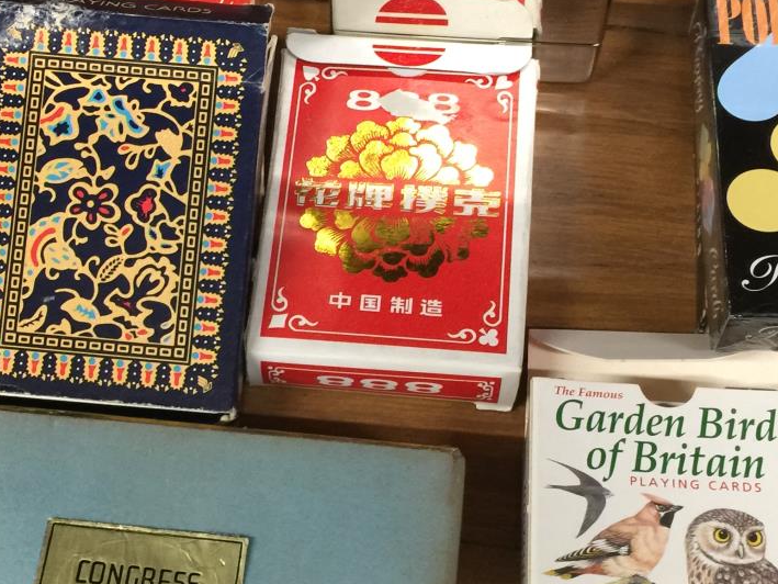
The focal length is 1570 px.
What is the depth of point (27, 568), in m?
0.343
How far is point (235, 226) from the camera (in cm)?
36.1
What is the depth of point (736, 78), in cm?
36.8
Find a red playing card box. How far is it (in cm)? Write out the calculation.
Pixel: (397, 221)
Opposite edges: (381, 392), (410, 40)
Size in the image = sqrt((410 - 381)**2 + (392 - 40)**2) = 353 px
Actual size ~ 8.2 cm
Depth = focal length * actual size / size in the image = 1570 * 8.2 / 353 = 36.5 cm
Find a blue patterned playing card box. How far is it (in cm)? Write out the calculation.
Pixel: (110, 202)
Opposite edges: (90, 403), (133, 1)
Size in the image = sqrt((133 - 90)**2 + (403 - 1)**2) = 404 px
Actual size ~ 9.4 cm
Depth = focal length * actual size / size in the image = 1570 * 9.4 / 404 = 36.5 cm
